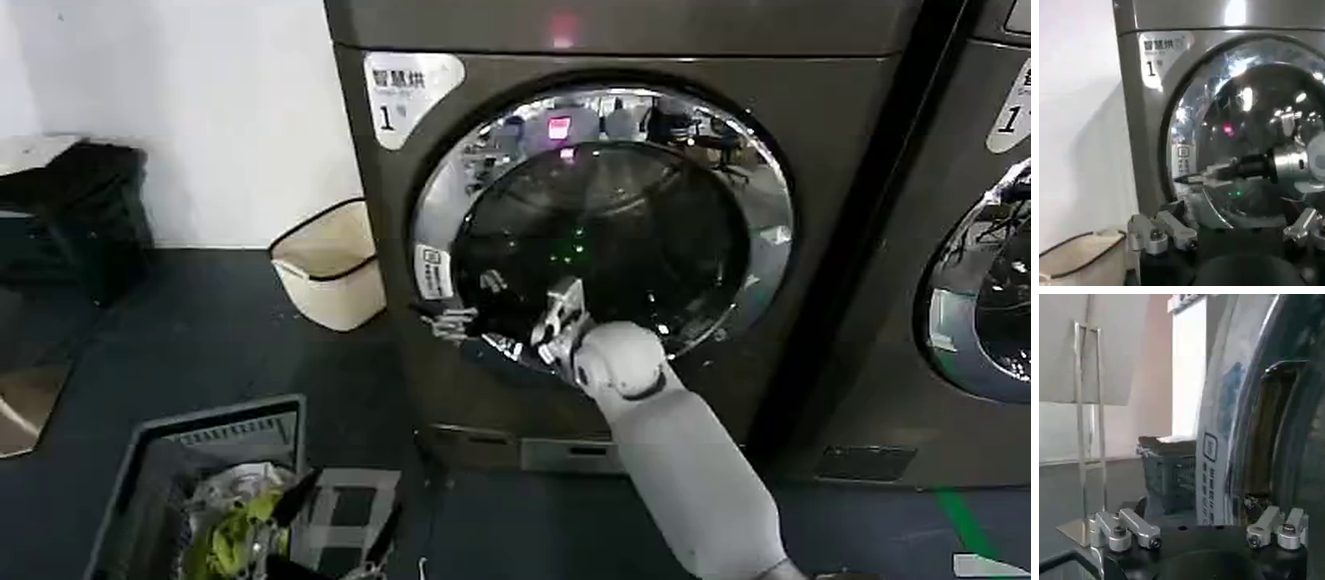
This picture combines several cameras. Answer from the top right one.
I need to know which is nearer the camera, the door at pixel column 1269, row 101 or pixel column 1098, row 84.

The door at pixel column 1269, row 101

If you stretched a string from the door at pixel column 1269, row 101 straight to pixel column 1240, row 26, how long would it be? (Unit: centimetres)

19.2 centimetres

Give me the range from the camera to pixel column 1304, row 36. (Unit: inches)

24.7 inches

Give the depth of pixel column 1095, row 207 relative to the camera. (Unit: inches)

52.1 inches

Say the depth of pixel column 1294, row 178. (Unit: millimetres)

436 millimetres

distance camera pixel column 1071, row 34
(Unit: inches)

51.6 inches

